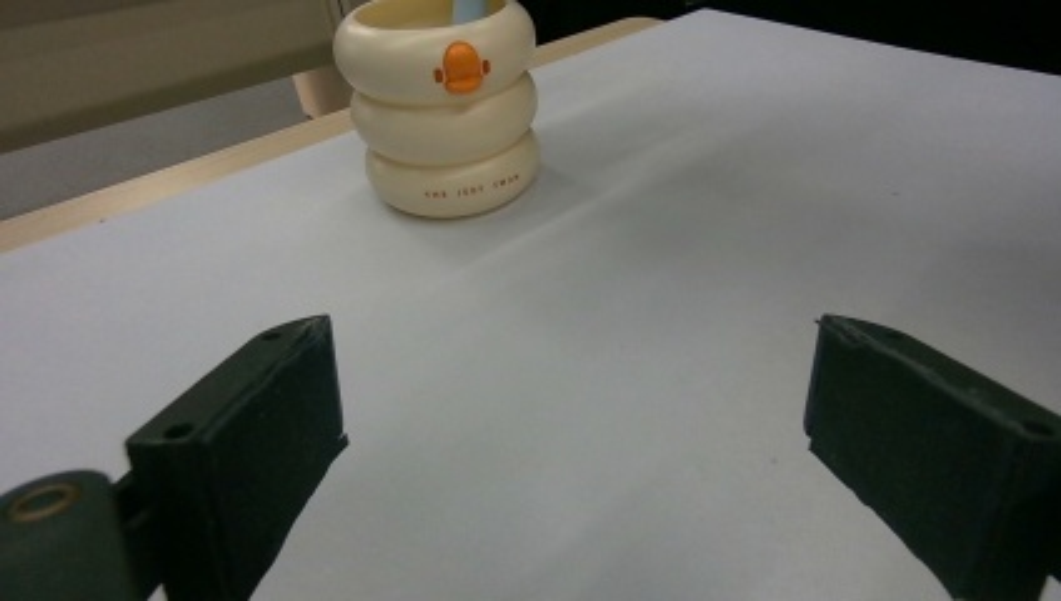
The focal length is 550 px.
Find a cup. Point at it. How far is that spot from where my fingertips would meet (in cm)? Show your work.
Where the fingertips would meet: pixel (576, 336), depth: about 11.4 cm
Cup: pixel (444, 103), depth: about 26.1 cm
Forward = object depth - fingertip depth = 26.1 - 11.4 = 14.7 cm
Right of the fingertips: about -5.1 cm
Down from the fingertips: about -10.2 cm
Total distance = sqrt(forward^2 + right^2 + down^2) = sqrt(14.7^2 + (-5.1)^2 + (-10.2)^2) = 18.6 cm
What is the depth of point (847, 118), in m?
0.383
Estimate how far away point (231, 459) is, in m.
0.065
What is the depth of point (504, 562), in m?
0.171
